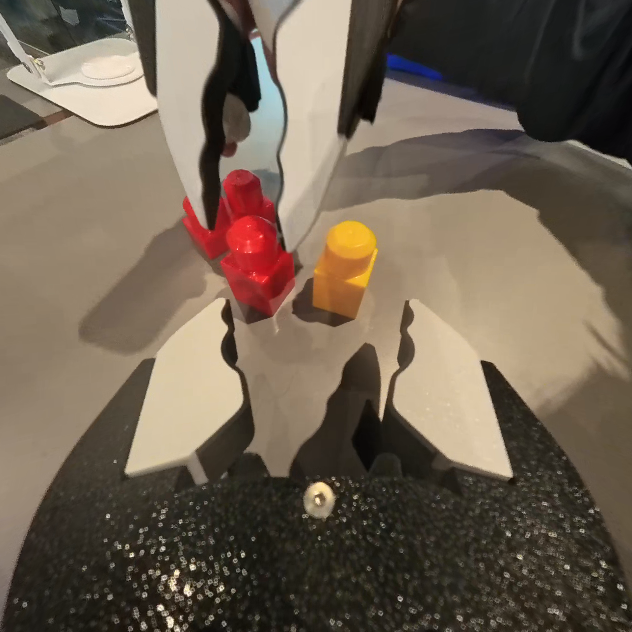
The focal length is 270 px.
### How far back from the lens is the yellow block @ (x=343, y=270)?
Depth: 14.4 centimeters.

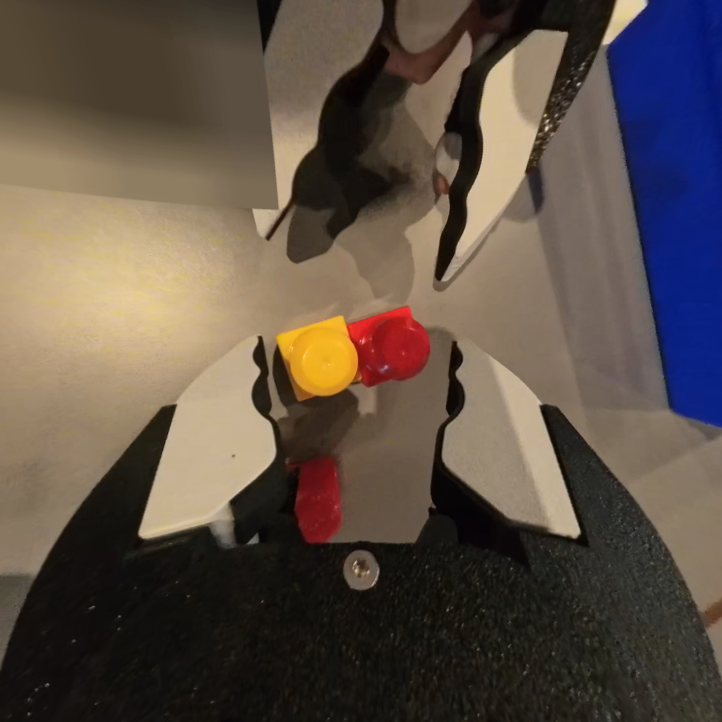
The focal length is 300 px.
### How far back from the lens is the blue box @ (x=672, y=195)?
Depth: 19.2 centimeters.

